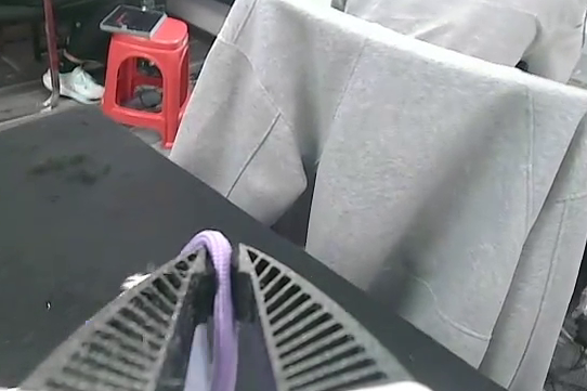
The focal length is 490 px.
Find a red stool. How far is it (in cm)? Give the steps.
Position in the image: (166, 49)
Endpoints: (107, 74), (187, 85)
Apparent span = √((187 − 107)² + (85 − 74)²) = 81 px
Physical span ≈ 31.1 cm
Distance = focal length × physical span / apparent span = 490 × 31.1 / 81 = 188.1 cm
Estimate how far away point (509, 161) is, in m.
0.59
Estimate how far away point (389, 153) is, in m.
0.63
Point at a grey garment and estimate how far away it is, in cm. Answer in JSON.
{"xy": [452, 163], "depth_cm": 61.6}
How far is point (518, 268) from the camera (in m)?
0.62
